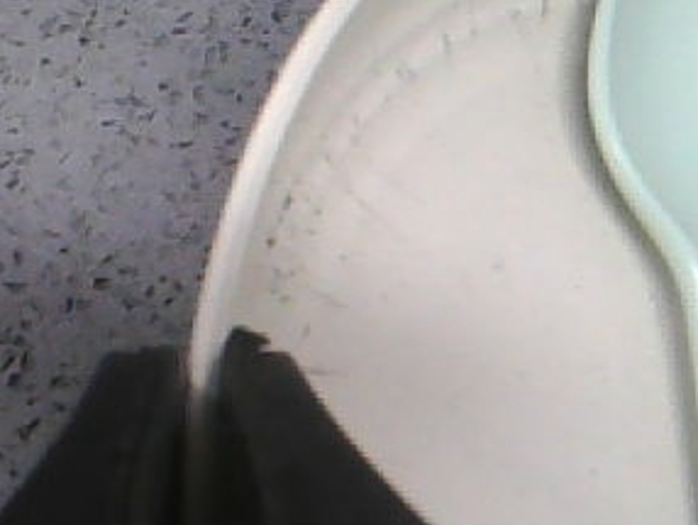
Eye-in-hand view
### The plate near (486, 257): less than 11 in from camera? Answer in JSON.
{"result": true}

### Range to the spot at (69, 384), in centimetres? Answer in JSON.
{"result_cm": 19.5}

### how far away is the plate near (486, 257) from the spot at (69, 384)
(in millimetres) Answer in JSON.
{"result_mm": 71}

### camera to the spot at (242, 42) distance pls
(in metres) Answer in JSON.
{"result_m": 0.222}

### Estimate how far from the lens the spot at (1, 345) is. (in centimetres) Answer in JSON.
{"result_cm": 19.4}

